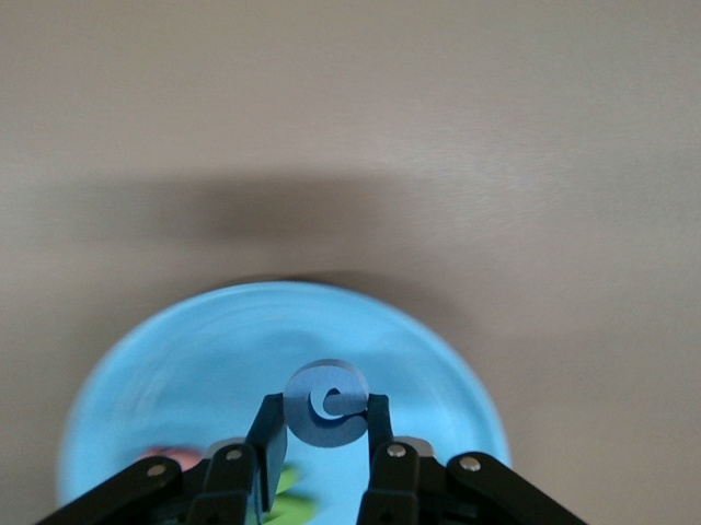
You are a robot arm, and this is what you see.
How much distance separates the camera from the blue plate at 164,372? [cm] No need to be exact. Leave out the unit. 20
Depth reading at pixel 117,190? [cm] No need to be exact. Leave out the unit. 20
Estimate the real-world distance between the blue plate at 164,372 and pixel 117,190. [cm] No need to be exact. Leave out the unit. 9
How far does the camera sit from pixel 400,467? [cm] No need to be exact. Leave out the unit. 11
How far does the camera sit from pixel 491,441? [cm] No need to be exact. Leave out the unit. 19
